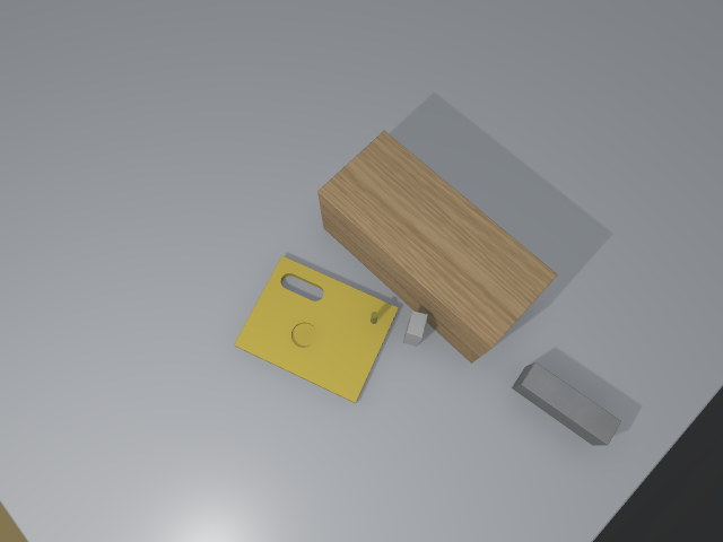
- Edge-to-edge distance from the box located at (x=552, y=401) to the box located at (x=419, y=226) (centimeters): 4 cm
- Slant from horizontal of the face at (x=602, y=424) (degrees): 0 deg
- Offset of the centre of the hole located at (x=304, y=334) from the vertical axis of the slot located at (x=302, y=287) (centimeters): 5 cm
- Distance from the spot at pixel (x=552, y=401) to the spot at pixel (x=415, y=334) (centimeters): 15 cm
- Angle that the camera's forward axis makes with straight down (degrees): 18 deg
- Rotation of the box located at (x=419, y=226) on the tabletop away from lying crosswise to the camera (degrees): 44 deg
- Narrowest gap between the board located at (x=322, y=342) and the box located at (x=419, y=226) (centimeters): 1 cm
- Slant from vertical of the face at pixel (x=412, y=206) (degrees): 90 deg
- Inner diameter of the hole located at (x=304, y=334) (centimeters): 3 cm
